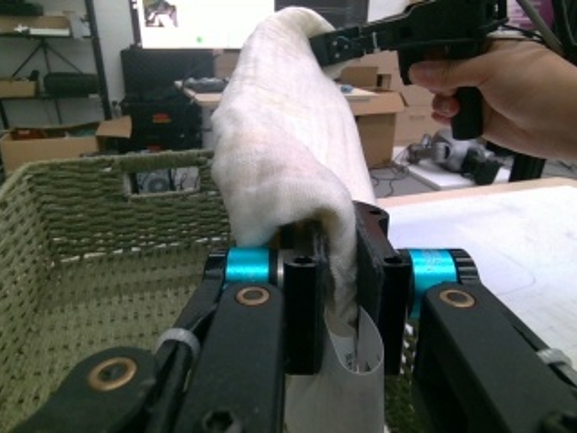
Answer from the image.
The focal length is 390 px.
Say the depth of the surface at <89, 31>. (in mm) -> It's 2625 millimetres away.
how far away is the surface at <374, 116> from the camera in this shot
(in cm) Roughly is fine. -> Around 259 centimetres.
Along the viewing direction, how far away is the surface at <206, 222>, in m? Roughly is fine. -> It's roughly 0.47 metres from the lens.
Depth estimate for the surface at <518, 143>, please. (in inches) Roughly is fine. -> I'd say 11 inches.
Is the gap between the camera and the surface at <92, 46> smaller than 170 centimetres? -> no
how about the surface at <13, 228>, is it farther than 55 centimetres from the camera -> no
